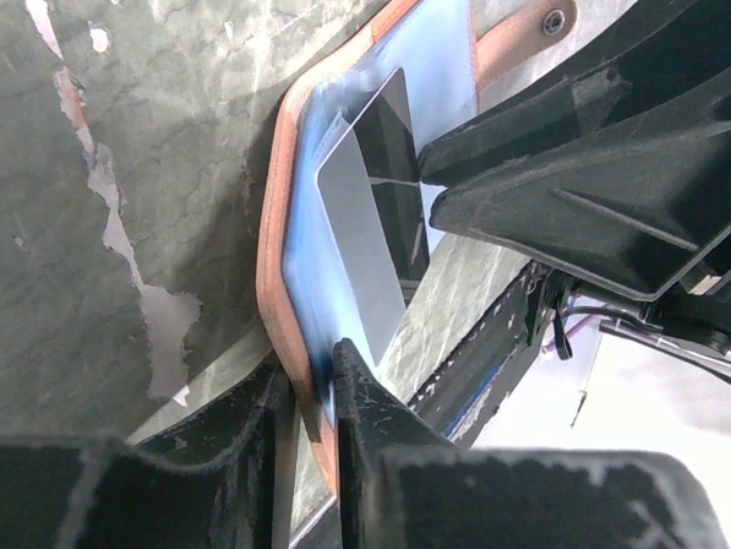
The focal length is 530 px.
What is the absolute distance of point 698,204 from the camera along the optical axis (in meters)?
0.16

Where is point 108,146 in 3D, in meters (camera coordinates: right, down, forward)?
(-0.051, -0.025, 0.103)

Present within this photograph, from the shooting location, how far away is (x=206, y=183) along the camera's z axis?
0.412 ft

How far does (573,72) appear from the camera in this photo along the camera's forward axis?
0.564ft

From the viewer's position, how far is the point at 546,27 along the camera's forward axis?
219 millimetres

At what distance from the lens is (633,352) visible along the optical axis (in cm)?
104.6

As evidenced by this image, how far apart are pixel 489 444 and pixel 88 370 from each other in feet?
1.28

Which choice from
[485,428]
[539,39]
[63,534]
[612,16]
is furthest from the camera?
[485,428]

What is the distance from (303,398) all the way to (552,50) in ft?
0.77

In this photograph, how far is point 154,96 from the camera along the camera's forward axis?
0.11 metres

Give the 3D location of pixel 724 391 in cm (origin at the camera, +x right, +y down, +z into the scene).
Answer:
(65.7, 21.5, 99.0)

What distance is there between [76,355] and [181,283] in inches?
1.15

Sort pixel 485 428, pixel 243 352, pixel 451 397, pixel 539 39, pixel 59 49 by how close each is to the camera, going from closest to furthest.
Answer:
pixel 59 49 < pixel 243 352 < pixel 539 39 < pixel 451 397 < pixel 485 428

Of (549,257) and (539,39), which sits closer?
(549,257)

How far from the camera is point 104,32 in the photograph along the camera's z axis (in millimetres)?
96

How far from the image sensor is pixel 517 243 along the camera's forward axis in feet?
0.56

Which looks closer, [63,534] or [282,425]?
[63,534]

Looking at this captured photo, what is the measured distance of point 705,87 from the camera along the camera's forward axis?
14.2 centimetres

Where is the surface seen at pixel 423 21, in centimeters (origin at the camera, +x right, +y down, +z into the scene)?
(1.8, -7.9, 16.7)

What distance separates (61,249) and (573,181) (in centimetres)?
13.5

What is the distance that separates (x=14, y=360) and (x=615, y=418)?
1088mm

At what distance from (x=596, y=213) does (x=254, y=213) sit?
0.343 ft

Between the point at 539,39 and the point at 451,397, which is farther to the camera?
the point at 451,397
